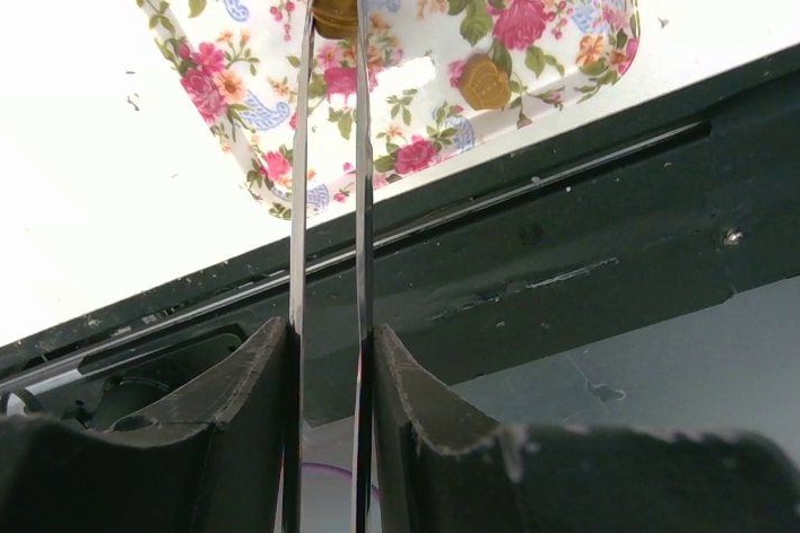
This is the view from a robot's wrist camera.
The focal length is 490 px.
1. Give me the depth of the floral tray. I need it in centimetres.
24.9
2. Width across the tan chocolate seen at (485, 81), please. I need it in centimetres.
2.8
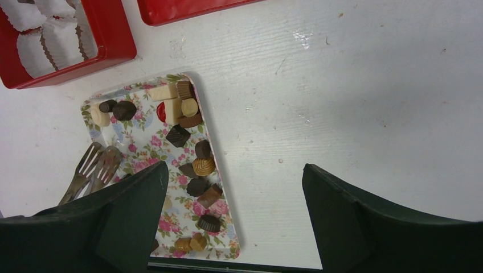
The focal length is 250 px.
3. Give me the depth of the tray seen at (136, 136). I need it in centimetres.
39.0
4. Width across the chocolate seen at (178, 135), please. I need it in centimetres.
2.7
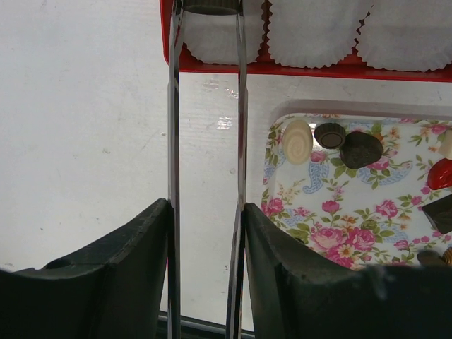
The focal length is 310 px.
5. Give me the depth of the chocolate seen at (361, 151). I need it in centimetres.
24.7
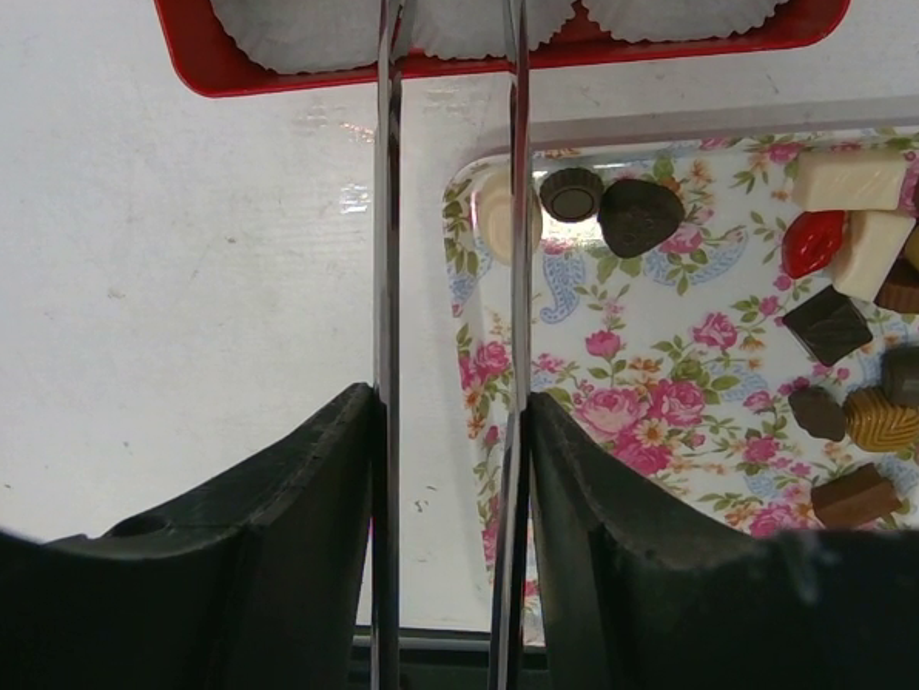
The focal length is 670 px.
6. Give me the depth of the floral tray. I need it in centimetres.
30.7
